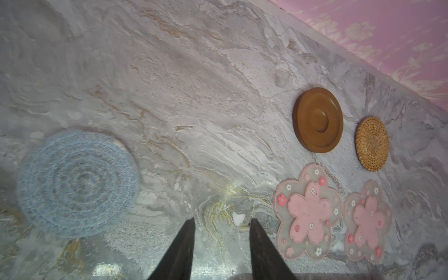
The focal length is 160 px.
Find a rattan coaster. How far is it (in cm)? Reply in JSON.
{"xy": [372, 136], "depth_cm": 33.2}
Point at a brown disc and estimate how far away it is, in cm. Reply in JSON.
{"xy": [318, 120], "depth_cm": 28.0}
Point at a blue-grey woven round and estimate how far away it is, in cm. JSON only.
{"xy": [78, 182], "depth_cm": 17.0}
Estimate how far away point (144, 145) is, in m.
0.194
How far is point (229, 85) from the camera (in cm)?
23.5
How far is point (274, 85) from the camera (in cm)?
26.2
